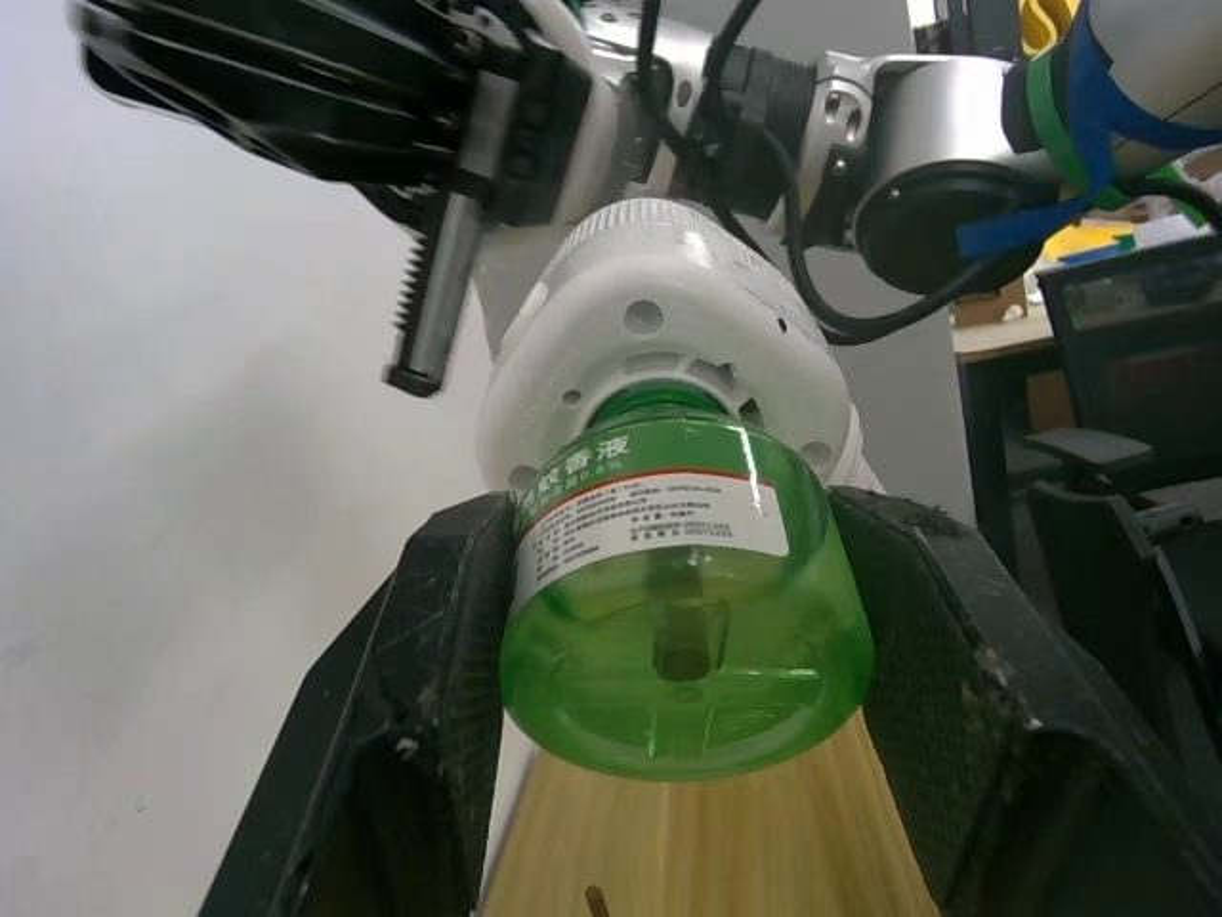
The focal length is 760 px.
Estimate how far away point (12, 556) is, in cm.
19.6
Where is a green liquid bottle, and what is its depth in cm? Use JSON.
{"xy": [690, 631], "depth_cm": 7.4}
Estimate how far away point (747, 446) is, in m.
0.082
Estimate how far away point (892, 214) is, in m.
0.245
